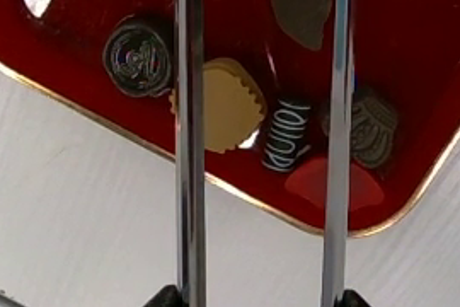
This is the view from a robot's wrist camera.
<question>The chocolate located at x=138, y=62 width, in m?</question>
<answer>roughly 0.023 metres</answer>
